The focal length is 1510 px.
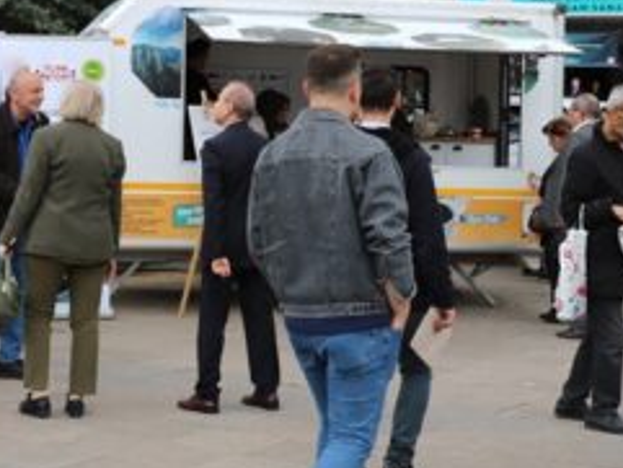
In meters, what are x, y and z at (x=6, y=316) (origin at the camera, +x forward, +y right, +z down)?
(8.21, -1.68, 0.46)

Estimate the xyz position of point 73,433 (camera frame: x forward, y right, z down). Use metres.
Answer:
(7.60, -1.20, 1.01)

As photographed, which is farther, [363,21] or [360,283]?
[363,21]

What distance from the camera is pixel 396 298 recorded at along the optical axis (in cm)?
507

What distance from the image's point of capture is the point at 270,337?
8322 millimetres

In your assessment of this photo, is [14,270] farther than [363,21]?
No

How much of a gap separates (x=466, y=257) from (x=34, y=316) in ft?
20.1

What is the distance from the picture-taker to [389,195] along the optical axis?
5.00 metres

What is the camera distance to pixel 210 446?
741 centimetres

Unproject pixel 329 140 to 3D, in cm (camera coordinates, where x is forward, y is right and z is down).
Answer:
(504, 6, -31)

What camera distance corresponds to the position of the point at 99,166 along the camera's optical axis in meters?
7.85

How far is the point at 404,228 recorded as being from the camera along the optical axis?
502cm

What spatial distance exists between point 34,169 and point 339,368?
3120mm

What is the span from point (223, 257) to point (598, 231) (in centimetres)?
192

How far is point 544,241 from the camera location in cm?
1265

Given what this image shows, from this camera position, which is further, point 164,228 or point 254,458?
point 164,228

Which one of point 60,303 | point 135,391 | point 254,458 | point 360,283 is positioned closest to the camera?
point 360,283

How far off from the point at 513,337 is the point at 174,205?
2.97m

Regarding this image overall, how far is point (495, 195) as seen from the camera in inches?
519

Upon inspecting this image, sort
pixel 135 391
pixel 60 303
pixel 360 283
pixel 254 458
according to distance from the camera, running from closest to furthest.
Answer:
pixel 360 283 → pixel 254 458 → pixel 135 391 → pixel 60 303

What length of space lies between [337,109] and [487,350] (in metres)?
6.03

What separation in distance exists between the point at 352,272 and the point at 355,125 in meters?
0.63

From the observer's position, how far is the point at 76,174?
7.77 metres
